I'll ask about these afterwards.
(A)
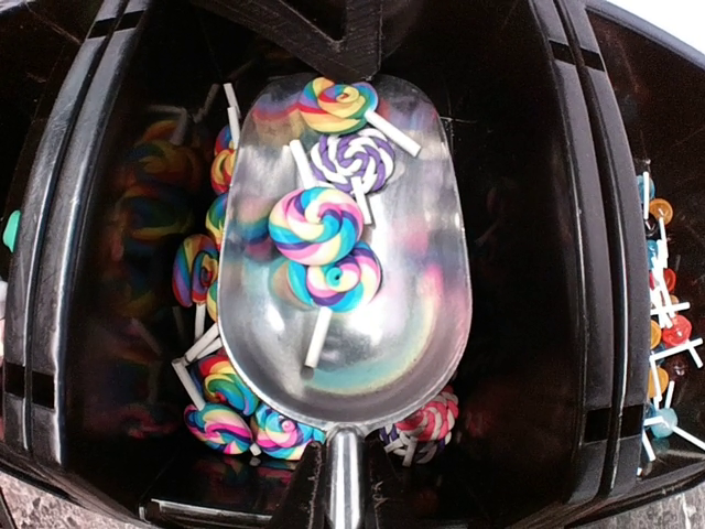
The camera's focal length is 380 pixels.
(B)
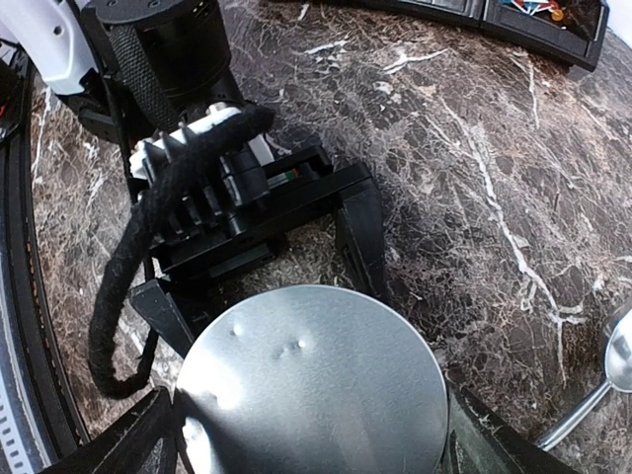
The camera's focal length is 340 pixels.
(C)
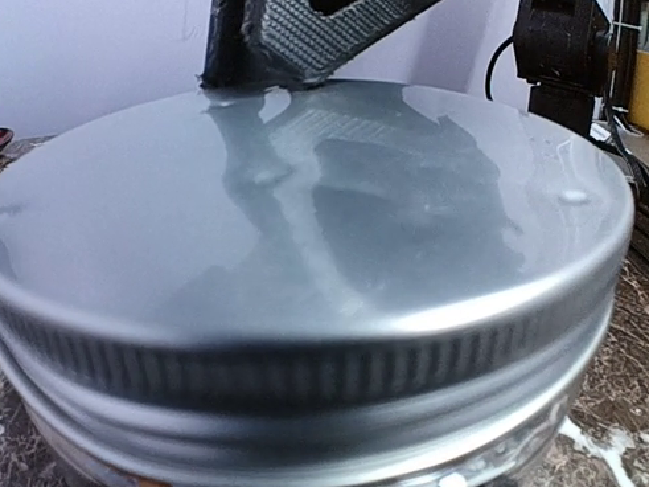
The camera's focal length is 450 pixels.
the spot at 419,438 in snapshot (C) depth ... 4.5 cm
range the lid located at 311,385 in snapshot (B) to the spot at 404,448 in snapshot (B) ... 3.4 cm
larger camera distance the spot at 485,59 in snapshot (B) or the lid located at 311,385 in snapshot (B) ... the spot at 485,59 in snapshot (B)
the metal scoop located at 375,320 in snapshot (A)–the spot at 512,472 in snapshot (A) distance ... 5.8 cm
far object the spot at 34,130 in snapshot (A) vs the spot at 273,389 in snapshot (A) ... the spot at 34,130 in snapshot (A)
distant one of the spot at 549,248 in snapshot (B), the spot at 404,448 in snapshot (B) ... the spot at 549,248 in snapshot (B)
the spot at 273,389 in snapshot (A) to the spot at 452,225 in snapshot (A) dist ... 6.4 cm
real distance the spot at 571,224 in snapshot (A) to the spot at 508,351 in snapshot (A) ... 4.3 cm
